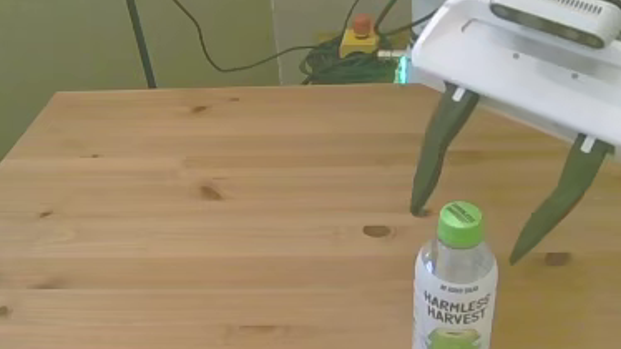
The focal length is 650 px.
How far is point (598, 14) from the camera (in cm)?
45.0
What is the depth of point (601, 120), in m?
0.432
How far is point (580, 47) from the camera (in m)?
0.460
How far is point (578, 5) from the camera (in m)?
0.454
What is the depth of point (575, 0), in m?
0.451
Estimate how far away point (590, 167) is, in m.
0.435
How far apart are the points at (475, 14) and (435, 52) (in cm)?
4.3
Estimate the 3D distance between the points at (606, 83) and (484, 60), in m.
0.087
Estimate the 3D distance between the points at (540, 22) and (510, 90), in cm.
5.4
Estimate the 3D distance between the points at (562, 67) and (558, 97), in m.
0.024
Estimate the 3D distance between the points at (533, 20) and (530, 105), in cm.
6.5
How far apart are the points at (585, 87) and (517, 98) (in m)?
0.046
